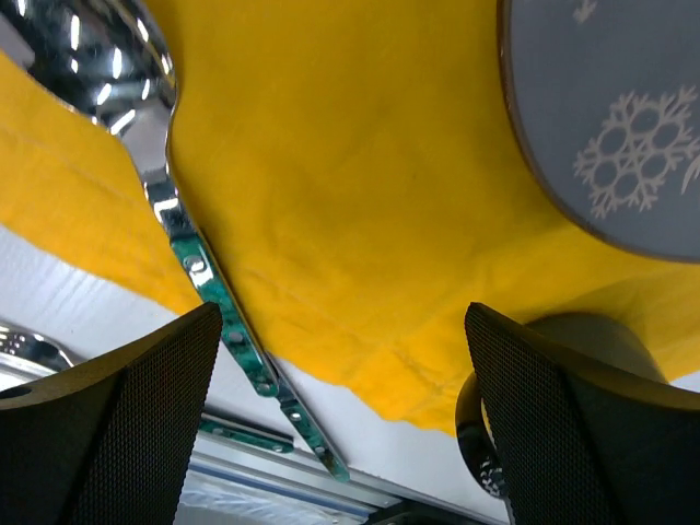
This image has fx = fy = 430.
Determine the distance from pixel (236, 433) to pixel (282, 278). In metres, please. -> around 0.138 m
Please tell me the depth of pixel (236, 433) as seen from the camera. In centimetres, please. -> around 26.5 cm
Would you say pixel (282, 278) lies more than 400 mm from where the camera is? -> no
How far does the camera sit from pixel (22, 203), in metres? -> around 0.148 m
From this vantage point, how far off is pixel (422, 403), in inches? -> around 9.9 in
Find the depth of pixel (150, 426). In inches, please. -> around 4.0 in
